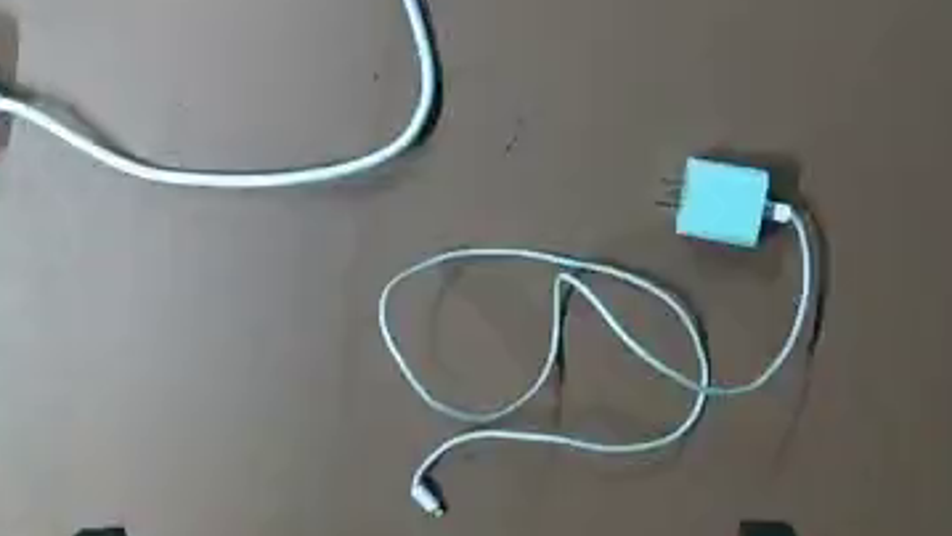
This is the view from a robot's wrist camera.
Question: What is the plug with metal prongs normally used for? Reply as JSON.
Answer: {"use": "drawing power from a wall outlet to charge devices"}

Question: From the wrist camera, does the point at (725, 205) show up left or right of the gripper?
Answer: Right

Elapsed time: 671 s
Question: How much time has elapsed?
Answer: 671 seconds have elapsed.

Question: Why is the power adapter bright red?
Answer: It's light blue, not red.

Question: How far forward until the jaws are level with the point at (725, 205)?
Answer: Approximately 15.8 inches

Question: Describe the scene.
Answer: A light blue power adapter lies on a brownish-grey surface with a thin pale cable plugged into it, looping loosely to a small connector. A thicker pale cable curves across the upper left. Dark shapes show at the bottom edge.

